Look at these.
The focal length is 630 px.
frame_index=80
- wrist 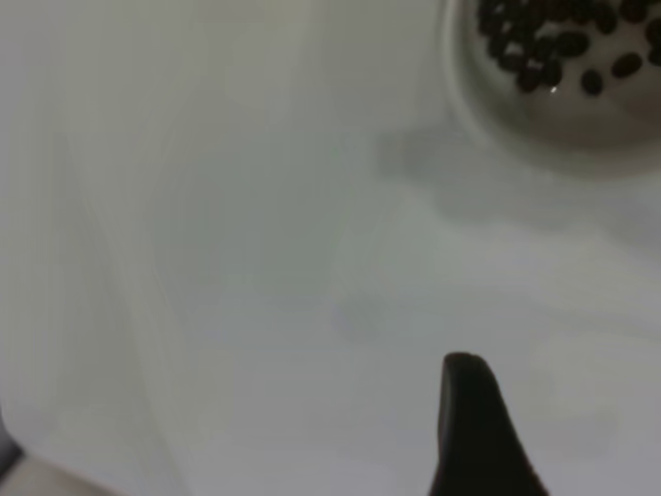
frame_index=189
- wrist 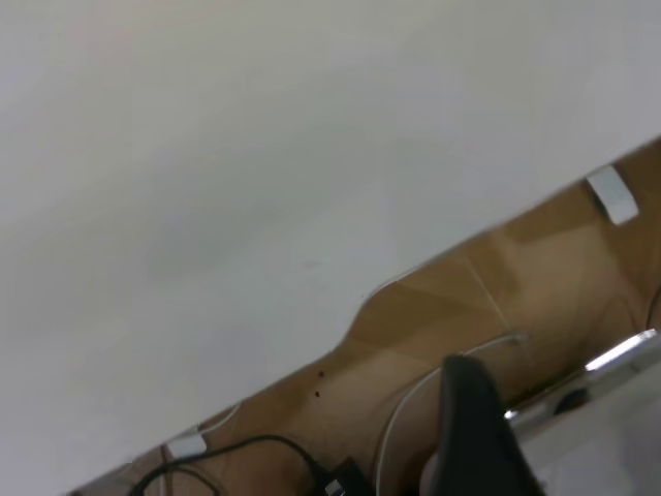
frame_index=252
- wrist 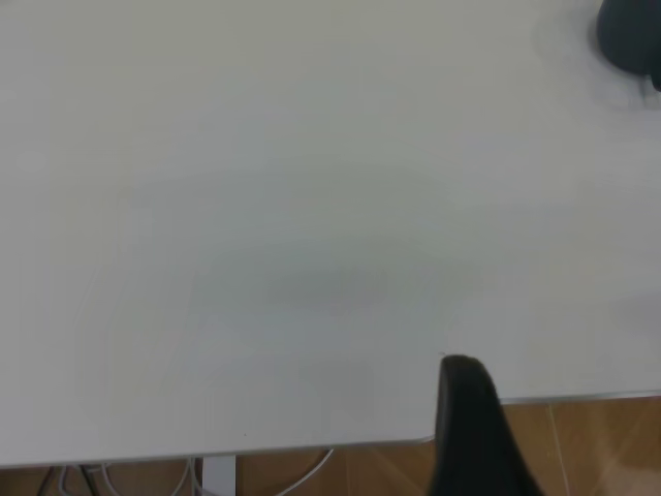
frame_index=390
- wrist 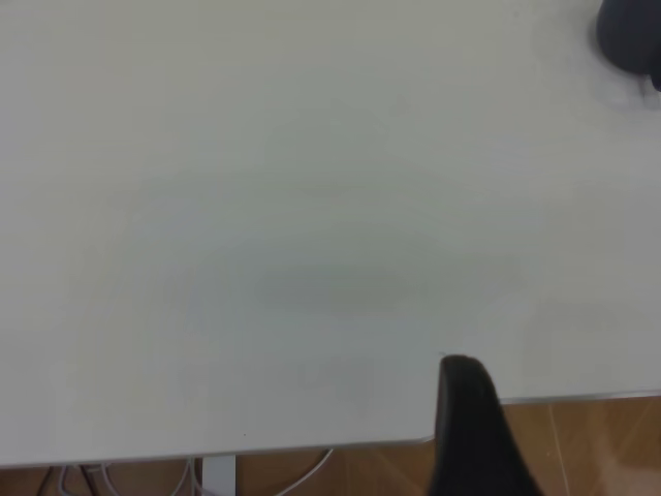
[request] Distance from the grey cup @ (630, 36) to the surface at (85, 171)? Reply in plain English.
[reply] Straight-line distance, the surface at (85, 171) to the grey cup @ (630, 36): 0.438 m.
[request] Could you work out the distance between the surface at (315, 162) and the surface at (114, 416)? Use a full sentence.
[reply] The straight-line distance between the surface at (315, 162) and the surface at (114, 416) is 0.233 m.
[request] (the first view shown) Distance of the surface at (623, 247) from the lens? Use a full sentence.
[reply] The depth of the surface at (623, 247) is 0.233 m.
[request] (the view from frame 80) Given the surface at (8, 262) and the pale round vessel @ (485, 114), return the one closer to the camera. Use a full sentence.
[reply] Between the surface at (8, 262) and the pale round vessel @ (485, 114), the one closer to the camera is the pale round vessel @ (485, 114).
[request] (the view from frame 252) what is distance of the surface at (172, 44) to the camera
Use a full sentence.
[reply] The photo places the surface at (172, 44) at a depth of 0.540 m.
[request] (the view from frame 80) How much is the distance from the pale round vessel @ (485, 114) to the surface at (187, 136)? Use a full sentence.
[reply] Measured point to point, the pale round vessel @ (485, 114) and the surface at (187, 136) are 0.122 m apart.
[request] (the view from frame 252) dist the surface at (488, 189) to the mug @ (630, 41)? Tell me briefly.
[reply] Straight-line distance, the surface at (488, 189) to the mug @ (630, 41): 0.169 m.
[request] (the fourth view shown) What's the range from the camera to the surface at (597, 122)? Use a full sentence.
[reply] The estimated depth of the surface at (597, 122) from the camera is 0.518 m.
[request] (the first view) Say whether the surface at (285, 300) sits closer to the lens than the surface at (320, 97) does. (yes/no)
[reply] No
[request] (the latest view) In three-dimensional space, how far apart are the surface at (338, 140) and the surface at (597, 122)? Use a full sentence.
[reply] The distance separating the surface at (338, 140) and the surface at (597, 122) is roughly 0.211 m.
